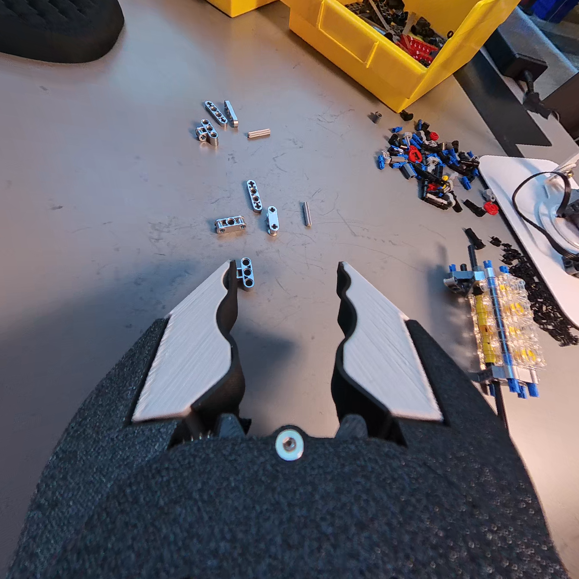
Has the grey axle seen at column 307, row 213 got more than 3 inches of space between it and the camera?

Yes.

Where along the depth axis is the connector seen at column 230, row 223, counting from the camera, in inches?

I'd estimate 7.4 inches.

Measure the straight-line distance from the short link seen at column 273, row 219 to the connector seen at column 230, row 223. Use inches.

Somewhere around 1.3 inches.

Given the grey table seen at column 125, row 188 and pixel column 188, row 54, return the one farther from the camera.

Pixel column 188, row 54 sits farther back.

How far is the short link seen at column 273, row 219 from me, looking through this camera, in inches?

Close to 7.6 inches.

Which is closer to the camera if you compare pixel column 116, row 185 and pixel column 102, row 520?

Pretty sure it's pixel column 102, row 520.

